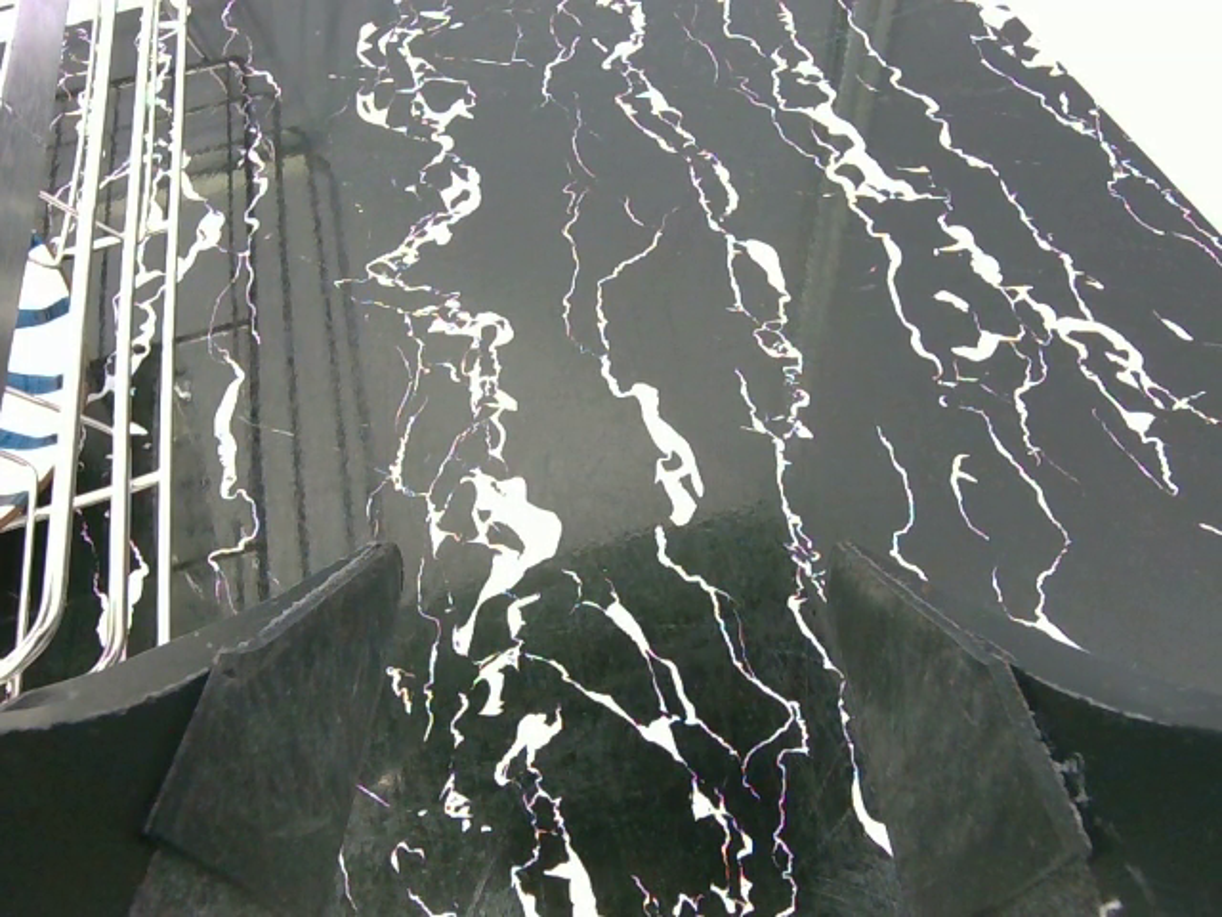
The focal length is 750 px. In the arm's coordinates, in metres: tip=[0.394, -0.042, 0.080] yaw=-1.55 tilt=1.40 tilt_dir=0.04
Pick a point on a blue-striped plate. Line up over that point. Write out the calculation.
Blue-striped plate: at (29, 381)
Where the gripper would land: (638, 659)
Offset right in the image ≈ -0.196 m
Offset up in the image ≈ 0.089 m
Image right, in the arm's axes = (cos(yaw), sin(yaw)) = (cos(-1.55), sin(-1.55)) = (0.021, -1.000)
Image up, in the arm's axes = (-sin(yaw), cos(yaw)) = (1.000, 0.021)
Move = offset right × image right + offset up × image up = -0.196 × (0.021, -1.000) + 0.089 × (1.000, 0.021) = (0.085, 0.198) m
New position = tip + move = (0.394, -0.042) + (0.085, 0.198) = (0.479, 0.156) m
Distance to move = √(0.085² + 0.198²) = 0.215 m
Lined up before the move (within 0.02 m)? 0.215 ≥ 0.02, so no
